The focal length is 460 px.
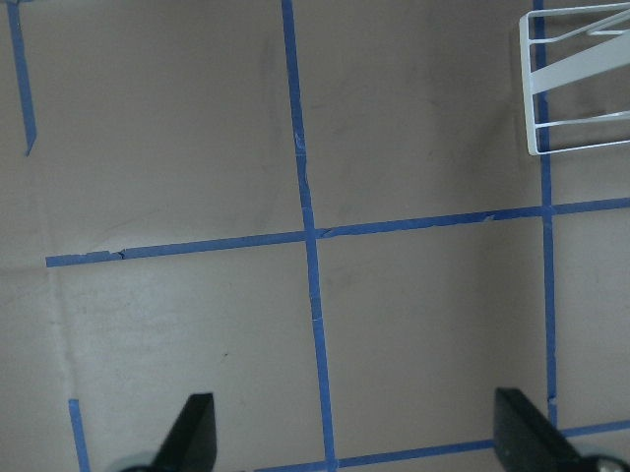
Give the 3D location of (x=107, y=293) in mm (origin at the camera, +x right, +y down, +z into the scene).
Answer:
(-200, 55, 437)

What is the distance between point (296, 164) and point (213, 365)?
21.3 cm

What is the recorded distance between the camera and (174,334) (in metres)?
0.446

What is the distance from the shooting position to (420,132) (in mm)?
438

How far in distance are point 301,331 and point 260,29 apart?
0.946 ft

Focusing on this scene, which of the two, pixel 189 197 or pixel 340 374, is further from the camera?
pixel 340 374

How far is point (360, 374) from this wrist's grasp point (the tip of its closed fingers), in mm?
314

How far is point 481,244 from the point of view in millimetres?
454

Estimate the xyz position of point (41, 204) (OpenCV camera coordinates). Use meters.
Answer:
(-0.256, -0.030, 0.425)

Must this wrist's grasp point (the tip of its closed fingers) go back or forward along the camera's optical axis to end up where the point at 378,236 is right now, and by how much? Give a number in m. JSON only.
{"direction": "forward", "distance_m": 0.287}

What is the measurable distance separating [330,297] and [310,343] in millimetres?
51

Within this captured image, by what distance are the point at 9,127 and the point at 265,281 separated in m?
0.273

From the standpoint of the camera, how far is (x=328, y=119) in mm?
432

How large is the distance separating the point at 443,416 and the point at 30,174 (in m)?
0.467

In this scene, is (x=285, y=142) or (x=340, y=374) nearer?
(x=285, y=142)

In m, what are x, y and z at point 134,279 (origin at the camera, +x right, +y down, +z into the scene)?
(-0.175, 0.042, 0.438)

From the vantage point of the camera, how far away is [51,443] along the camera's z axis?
450 mm

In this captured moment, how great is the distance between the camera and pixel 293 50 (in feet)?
1.389

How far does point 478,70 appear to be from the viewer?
435mm

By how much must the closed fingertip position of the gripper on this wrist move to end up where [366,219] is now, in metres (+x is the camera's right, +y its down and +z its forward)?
(0.036, -0.074, 0.284)

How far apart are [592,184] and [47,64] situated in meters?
0.529

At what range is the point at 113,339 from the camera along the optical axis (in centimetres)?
44.3

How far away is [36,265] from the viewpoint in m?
0.430

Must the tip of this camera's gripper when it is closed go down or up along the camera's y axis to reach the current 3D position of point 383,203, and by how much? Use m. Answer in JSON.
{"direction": "up", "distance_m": 0.090}

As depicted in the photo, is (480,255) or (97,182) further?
(480,255)
